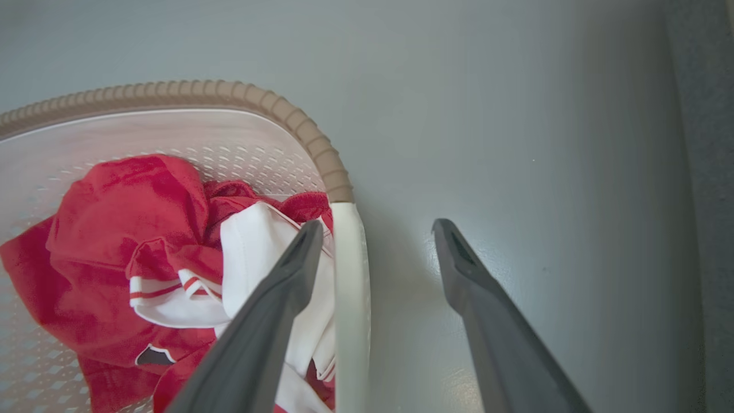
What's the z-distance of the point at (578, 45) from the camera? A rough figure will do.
roughly 0.25m

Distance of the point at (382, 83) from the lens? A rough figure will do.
roughly 0.28m

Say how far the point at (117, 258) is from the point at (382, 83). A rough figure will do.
roughly 0.26m

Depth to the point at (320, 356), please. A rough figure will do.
roughly 0.19m

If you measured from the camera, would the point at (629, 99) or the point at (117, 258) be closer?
the point at (117, 258)

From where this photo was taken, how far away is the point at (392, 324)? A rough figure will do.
roughly 0.24m

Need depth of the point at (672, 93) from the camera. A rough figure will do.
roughly 0.21m

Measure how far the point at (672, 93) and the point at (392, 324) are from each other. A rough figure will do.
roughly 0.29m

